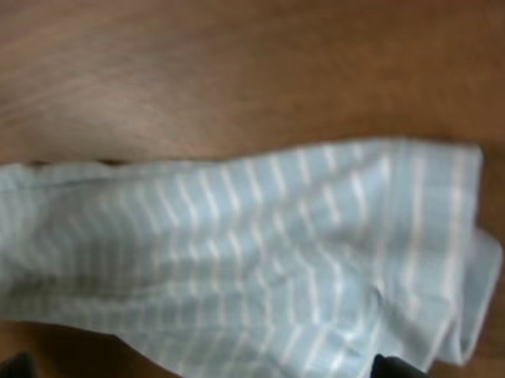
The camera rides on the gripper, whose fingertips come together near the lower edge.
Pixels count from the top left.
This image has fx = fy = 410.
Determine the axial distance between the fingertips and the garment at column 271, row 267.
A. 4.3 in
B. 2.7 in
B
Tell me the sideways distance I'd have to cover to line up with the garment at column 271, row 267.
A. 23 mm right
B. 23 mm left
A
